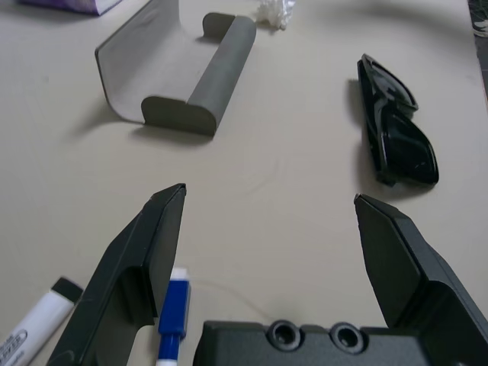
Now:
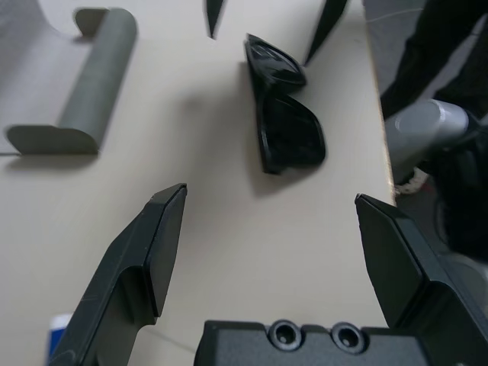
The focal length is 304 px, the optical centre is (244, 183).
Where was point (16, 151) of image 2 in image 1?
[142, 120]
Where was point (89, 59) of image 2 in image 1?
[216, 52]
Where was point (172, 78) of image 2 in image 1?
[284, 83]
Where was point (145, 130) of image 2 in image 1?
[257, 123]
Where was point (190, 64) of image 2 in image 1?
[301, 74]
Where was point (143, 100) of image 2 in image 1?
[256, 97]
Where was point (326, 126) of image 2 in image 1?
[438, 151]
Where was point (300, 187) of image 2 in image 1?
[411, 204]
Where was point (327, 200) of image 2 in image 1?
[441, 221]
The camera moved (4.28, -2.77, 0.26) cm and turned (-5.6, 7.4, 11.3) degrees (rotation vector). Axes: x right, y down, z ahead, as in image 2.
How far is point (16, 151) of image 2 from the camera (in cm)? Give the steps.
Same point in image 1: (142, 120)
Lens distortion: small
With the camera's turn undone = (142, 120) rotated by (5.6, -7.4, -11.3) degrees = (79, 111)
Shift in x = 79 - 16 = 63 px
Pixels from centre = 79 - 244 = -165 px
Depth = (focal length * move right - pixels from centre * move ahead) / shift = (304 * 4.28 - (-165) * 0.26) / 63 = (1301.12 - (-42.9)) / 63 = 1344.02 / 63 = 21.3 cm
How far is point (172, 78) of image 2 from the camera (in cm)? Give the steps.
Same point in image 1: (284, 83)
Lens distortion: small
With the camera's turn undone = (284, 83) rotated by (5.6, -7.4, -11.3) degrees = (222, 47)
Shift in x = 222 - 172 = 50 px
Pixels from centre = 222 - 244 = -22 px
Depth = (focal length * move right - pixels from centre * move ahead) / shift = (304 * 4.28 - (-22) * 0.26) / 50 = (1301.12 - (-5.72)) / 50 = 1306.84 / 50 = 26.1 cm
